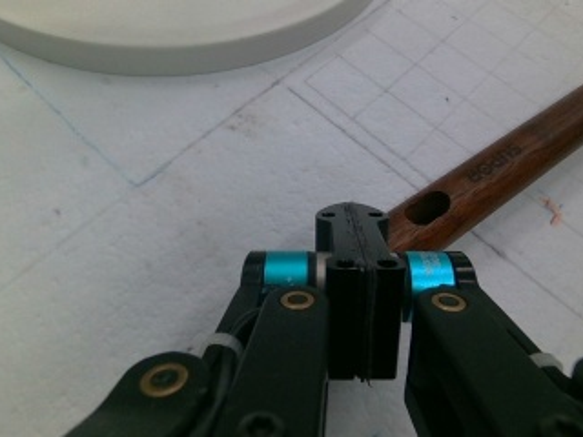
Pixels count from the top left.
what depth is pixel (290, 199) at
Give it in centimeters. Roughly 12.5 centimeters from the viewpoint.
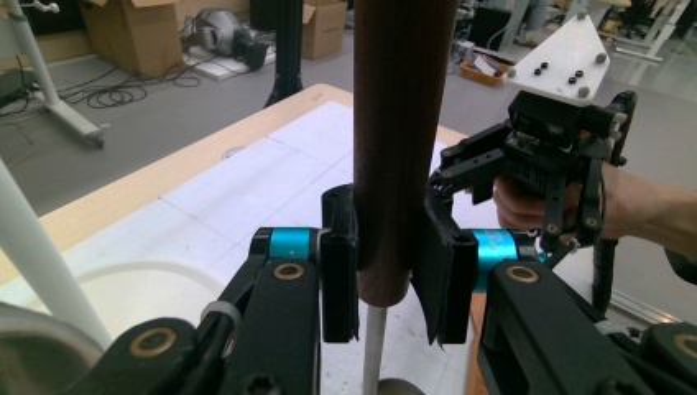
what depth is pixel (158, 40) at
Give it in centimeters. Roughly 201.0 centimeters from the viewpoint.
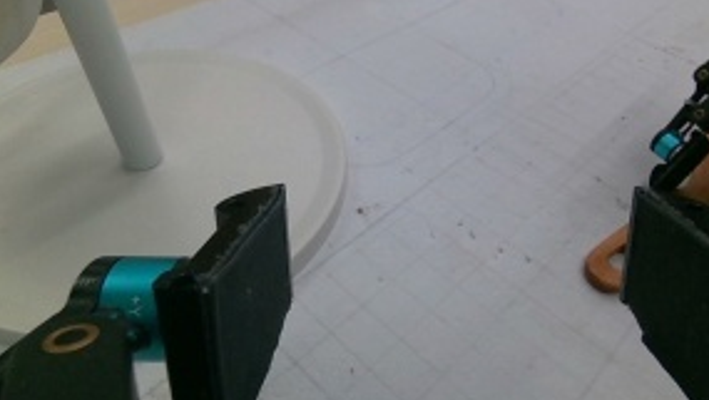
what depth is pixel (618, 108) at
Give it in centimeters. Roughly 35.0 centimeters from the viewpoint.
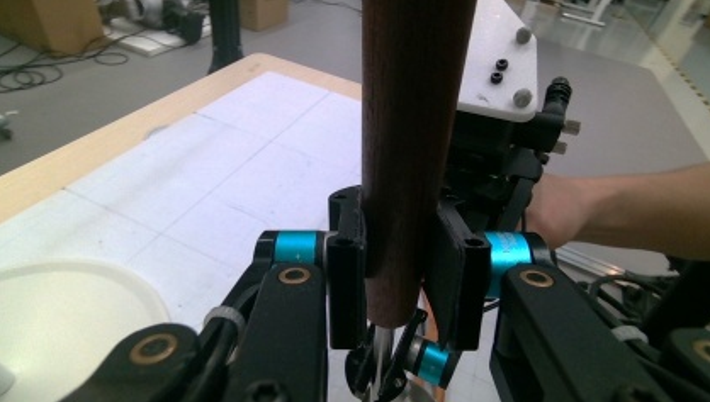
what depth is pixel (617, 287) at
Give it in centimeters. Roughly 121.3 centimeters from the viewpoint.
